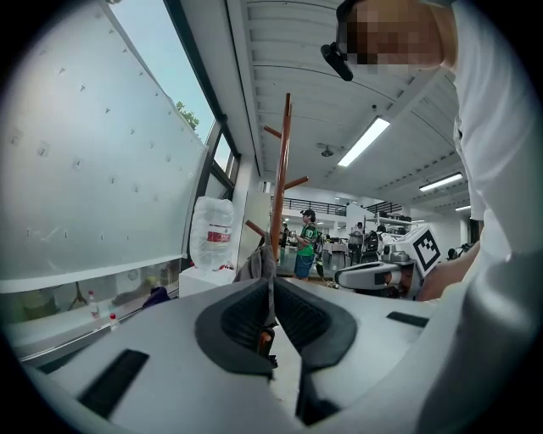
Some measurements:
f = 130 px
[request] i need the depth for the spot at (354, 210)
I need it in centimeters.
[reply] 418 cm
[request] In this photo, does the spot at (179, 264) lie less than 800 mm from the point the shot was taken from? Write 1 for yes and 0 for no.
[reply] 0
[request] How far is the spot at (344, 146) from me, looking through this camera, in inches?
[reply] 81 in
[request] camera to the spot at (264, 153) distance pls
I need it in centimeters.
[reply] 277 cm
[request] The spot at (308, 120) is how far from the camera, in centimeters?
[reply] 168 cm
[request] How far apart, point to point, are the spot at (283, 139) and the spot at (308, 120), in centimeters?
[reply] 179 cm
